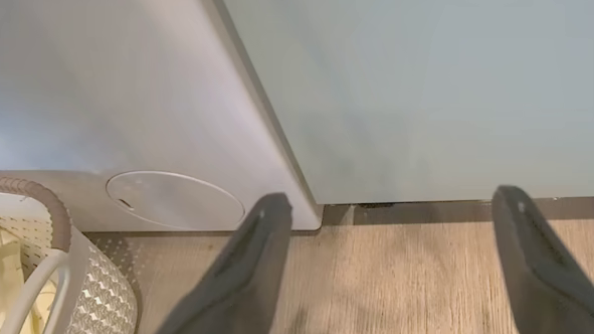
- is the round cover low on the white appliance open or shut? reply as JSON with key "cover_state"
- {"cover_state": "shut"}
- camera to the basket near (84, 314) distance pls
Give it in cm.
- Roughly 40 centimetres.
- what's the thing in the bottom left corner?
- a white basket with a brown rim
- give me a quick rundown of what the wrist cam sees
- The camera looks down at a wood-look floor, with two dark gripper fingers reaching in from the bottom. A white appliance with a round cover near its base fills the upper left, next to a flat pale panel on the right. Part of a woven-style basket shows at the lower left.
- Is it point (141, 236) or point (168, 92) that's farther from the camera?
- That would be point (141, 236).
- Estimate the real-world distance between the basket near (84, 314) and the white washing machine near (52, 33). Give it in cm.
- Straight line: 22 centimetres.
